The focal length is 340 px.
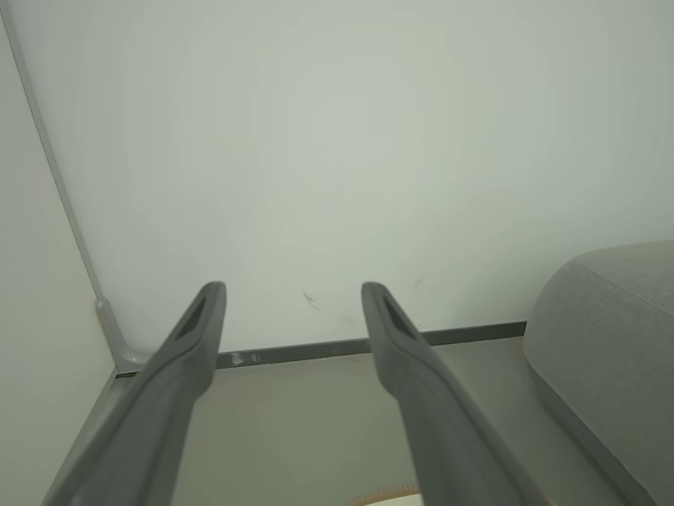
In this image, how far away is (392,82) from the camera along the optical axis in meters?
0.706

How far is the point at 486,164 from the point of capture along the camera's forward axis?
31.42 inches

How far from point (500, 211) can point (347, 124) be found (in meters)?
0.417

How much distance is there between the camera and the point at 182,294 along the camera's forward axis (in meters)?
0.821

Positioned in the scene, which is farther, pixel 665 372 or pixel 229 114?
pixel 229 114

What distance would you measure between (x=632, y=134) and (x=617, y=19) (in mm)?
245

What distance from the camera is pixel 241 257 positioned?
80.7 centimetres

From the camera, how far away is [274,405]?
0.788 metres

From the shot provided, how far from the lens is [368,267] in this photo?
0.860 metres

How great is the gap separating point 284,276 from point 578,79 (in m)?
0.756

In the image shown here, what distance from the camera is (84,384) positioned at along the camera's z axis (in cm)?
67.2

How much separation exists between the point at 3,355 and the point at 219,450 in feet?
1.423

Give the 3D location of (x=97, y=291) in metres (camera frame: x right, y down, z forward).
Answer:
(-0.588, 0.094, 0.774)

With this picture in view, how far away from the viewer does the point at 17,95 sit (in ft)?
1.912

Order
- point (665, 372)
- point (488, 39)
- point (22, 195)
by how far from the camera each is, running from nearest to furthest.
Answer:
point (665, 372) < point (22, 195) < point (488, 39)

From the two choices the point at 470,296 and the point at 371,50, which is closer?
the point at 371,50

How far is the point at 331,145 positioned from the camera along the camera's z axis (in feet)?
2.423

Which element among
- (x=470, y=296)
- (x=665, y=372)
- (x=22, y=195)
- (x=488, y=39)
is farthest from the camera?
(x=470, y=296)

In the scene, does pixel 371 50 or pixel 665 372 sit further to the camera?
pixel 371 50

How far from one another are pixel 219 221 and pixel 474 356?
29.29 inches

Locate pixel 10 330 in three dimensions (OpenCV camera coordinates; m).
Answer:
(-0.545, 0.129, 0.498)

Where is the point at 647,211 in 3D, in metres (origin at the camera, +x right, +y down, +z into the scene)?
(0.765, -0.101, 0.895)

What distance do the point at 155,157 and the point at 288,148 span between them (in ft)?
0.941
